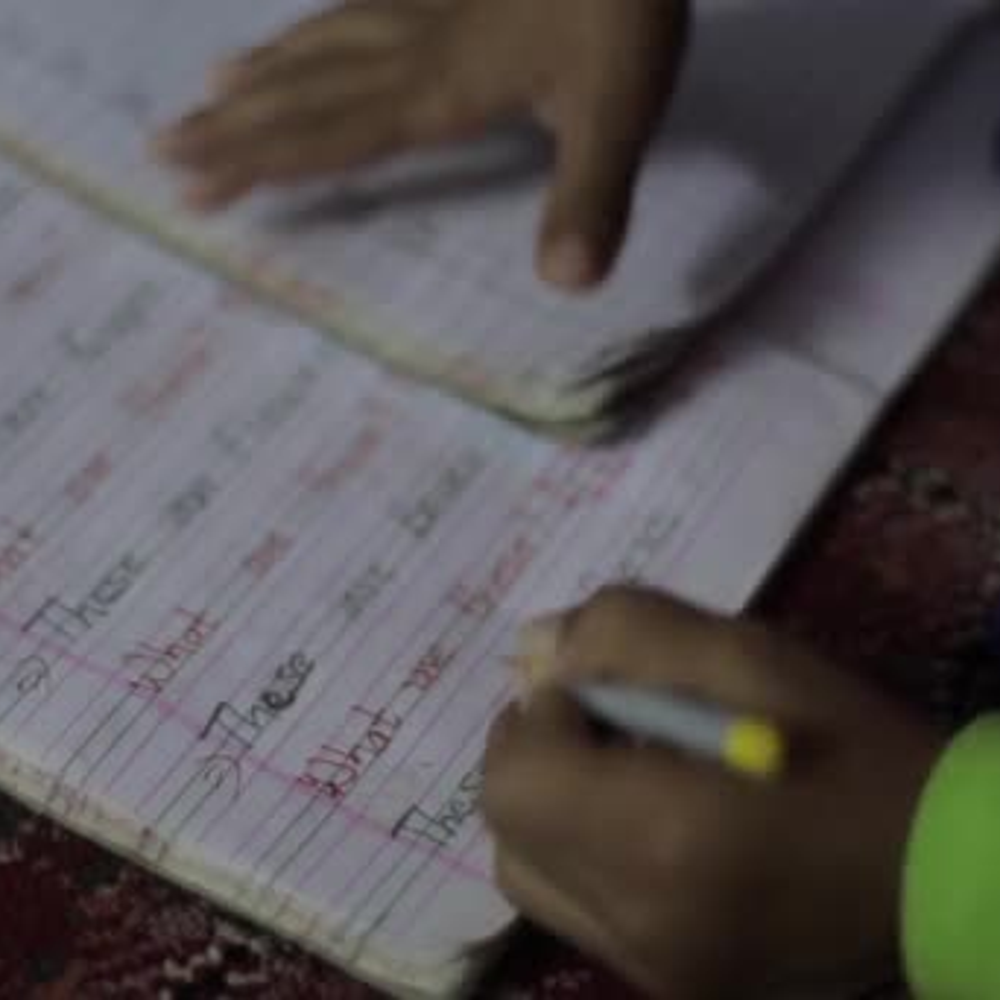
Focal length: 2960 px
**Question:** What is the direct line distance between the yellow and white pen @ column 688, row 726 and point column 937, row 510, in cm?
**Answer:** 16.9

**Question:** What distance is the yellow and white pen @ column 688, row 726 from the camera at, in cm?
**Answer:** 60.1

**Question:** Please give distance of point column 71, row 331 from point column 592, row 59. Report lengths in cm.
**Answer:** 15.1

